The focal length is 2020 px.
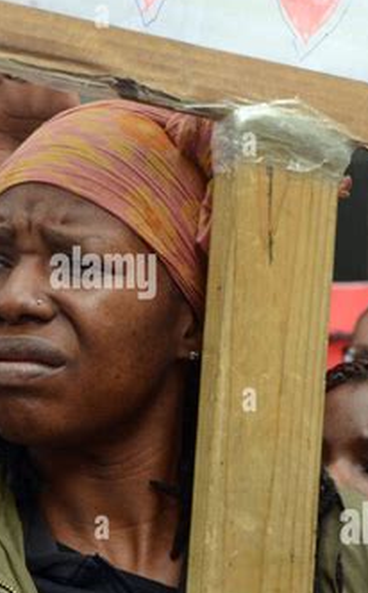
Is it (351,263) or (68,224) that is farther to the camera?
(351,263)

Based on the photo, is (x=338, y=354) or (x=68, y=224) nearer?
(x=68, y=224)

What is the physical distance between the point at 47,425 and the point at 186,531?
23cm

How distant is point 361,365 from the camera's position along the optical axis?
3.25 meters

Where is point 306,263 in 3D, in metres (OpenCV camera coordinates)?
(0.13, -0.04, 2.17)

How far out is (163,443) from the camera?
238 cm

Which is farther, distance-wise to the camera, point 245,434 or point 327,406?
point 327,406

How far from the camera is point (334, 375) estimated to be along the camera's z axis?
3230 mm

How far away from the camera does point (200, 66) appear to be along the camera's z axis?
2154 mm

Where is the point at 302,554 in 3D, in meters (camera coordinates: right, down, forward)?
(0.13, 0.28, 2.15)

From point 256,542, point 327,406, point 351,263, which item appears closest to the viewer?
point 256,542

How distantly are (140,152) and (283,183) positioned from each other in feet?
0.76

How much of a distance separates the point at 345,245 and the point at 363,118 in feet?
13.0

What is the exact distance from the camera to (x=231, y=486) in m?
2.12

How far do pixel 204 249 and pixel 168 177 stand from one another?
0.09 m

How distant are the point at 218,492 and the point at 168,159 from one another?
0.44 metres

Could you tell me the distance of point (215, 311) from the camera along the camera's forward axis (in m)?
2.16

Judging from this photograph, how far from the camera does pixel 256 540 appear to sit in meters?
2.13

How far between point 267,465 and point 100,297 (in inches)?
11.1

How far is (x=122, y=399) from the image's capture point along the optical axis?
7.50 feet

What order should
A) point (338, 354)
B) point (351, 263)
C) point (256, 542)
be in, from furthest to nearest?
1. point (351, 263)
2. point (338, 354)
3. point (256, 542)

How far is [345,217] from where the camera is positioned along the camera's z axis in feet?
20.5

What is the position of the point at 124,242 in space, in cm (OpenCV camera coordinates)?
(-7, -6, 228)
